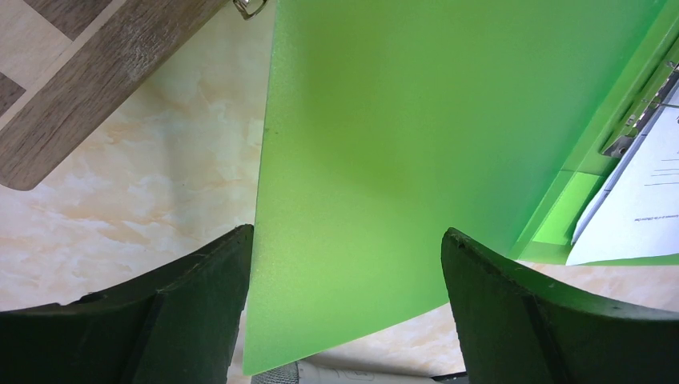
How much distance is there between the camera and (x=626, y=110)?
235 mm

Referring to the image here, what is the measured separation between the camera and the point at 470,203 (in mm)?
224

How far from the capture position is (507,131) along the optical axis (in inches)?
7.98

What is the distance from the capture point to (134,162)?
0.194 m

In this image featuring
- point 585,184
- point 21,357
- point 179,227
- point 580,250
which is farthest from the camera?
point 580,250

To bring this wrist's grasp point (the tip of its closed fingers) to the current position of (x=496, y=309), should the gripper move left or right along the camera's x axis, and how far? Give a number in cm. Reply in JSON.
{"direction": "right", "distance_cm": 4.1}

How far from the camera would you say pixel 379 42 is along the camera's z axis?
0.143 m

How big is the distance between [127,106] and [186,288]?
0.132m

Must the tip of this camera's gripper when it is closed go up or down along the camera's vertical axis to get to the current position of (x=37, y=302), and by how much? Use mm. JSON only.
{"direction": "down", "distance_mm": 57}

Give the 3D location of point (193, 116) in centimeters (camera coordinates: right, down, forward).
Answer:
(-8.2, -4.1, 18.5)

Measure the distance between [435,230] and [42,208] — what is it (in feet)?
0.771

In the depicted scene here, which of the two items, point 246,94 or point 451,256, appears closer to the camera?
point 451,256

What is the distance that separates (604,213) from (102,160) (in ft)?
1.207

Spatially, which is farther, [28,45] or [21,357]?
[28,45]

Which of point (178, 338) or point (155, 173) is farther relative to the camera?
point (155, 173)

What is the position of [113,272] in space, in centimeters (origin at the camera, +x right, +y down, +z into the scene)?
(-15.9, 5.5, 23.4)

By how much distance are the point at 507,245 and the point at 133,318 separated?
0.277 meters

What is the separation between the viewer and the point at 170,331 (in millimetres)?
80

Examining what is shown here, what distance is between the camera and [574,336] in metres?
0.061

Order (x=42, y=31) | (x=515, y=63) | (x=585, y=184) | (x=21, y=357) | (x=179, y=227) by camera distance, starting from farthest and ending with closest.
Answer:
(x=585, y=184)
(x=179, y=227)
(x=515, y=63)
(x=42, y=31)
(x=21, y=357)

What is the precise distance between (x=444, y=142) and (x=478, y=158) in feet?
0.108

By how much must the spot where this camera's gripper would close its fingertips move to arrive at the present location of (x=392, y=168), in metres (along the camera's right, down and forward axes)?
(0.024, -0.031, 0.029)

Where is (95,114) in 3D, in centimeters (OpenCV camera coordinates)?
(-11.1, -3.5, 15.3)

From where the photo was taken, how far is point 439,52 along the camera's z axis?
0.157m

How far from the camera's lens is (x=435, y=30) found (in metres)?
0.151

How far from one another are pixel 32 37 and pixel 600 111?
0.311 m

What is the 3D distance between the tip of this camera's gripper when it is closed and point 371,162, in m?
0.042
